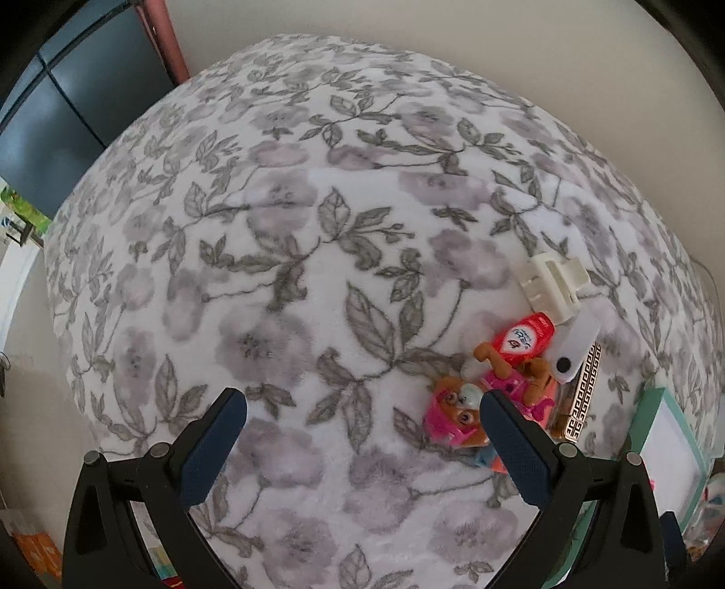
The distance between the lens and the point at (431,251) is 201 mm.
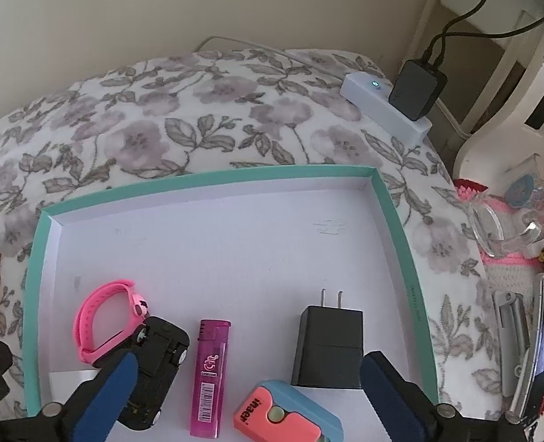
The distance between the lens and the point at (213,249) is 202 mm.
